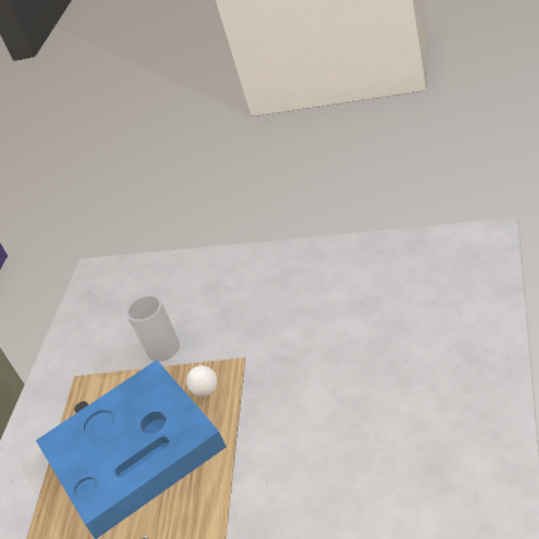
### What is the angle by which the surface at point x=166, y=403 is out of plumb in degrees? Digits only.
90

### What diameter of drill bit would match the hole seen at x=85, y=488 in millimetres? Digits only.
33

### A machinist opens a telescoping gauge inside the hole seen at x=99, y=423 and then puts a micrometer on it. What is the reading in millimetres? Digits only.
45

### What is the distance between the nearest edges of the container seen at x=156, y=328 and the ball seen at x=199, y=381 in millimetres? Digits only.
75

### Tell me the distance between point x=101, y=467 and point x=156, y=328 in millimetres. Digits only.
220

